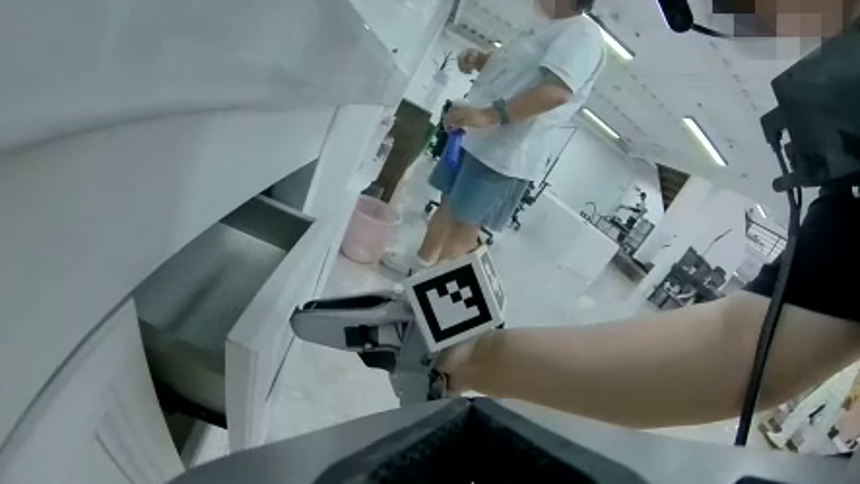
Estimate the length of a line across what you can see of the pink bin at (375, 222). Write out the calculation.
True size: about 31.2 cm
Edge pixels: (355, 258), (383, 203)
Apparent size = sqrt((383 - 355)^2 + (258 - 203)^2) = 62 px
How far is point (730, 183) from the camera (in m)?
4.492
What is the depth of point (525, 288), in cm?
261.0
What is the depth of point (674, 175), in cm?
554.3
